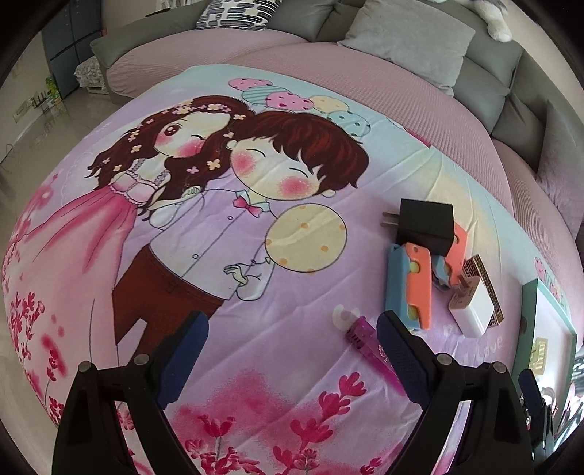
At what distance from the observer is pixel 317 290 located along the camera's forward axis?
0.532 ft

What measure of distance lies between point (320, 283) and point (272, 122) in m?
0.186

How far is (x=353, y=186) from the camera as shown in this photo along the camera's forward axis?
0.201 metres

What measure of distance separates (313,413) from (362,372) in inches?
1.79

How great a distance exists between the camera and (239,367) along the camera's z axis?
0.131 meters

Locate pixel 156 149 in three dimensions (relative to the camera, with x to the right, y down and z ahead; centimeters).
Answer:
(-14.8, -11.1, 19.5)

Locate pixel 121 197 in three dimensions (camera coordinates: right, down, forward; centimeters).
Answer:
(-16.6, -5.4, 17.0)

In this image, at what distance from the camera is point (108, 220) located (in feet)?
0.516

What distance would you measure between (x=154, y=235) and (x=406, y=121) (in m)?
0.403

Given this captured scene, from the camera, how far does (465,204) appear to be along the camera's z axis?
220 millimetres

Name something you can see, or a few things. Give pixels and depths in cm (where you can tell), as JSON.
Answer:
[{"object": "white charger", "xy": [472, 311], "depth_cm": 13.9}, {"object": "purple tube", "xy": [369, 346], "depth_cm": 13.8}, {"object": "black charger", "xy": [425, 225], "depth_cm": 15.8}, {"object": "teal tray", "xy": [531, 322]}]

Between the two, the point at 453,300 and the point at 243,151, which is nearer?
the point at 453,300

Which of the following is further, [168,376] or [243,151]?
[243,151]

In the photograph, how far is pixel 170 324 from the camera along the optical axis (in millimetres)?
136

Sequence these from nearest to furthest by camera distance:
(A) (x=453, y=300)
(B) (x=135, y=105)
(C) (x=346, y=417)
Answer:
1. (C) (x=346, y=417)
2. (A) (x=453, y=300)
3. (B) (x=135, y=105)

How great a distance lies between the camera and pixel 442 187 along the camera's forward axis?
0.224 metres

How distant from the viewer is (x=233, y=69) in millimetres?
301
